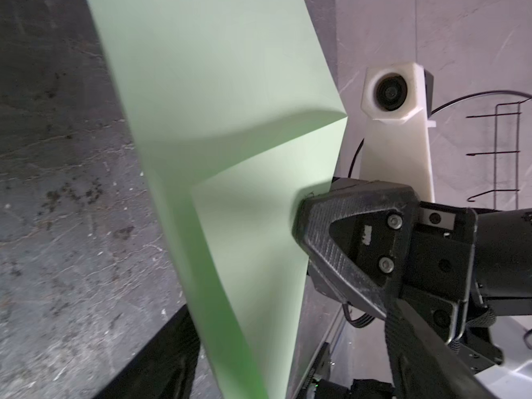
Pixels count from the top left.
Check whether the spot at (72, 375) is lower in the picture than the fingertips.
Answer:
Yes.
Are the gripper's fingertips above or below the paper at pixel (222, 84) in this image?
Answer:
In the image, the gripper's fingertips are below the paper at pixel (222, 84).
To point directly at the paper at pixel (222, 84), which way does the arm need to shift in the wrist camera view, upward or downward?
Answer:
Shift up.
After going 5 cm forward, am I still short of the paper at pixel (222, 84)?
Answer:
No
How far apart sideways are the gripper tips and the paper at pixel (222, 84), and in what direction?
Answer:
It's 2.1 cm to the left.
